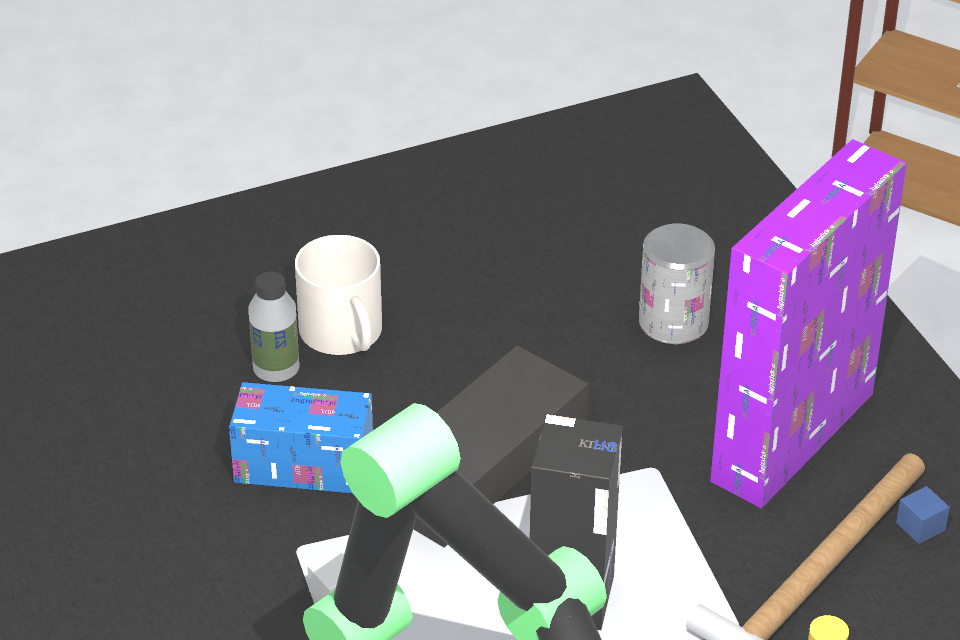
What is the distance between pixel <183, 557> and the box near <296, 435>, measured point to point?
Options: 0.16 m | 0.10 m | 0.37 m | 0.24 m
0.16 m
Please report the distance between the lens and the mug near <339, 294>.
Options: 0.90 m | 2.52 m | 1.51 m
2.52 m
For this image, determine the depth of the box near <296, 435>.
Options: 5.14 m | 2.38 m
2.38 m
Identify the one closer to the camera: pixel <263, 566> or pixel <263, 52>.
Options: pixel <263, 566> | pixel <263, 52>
pixel <263, 566>
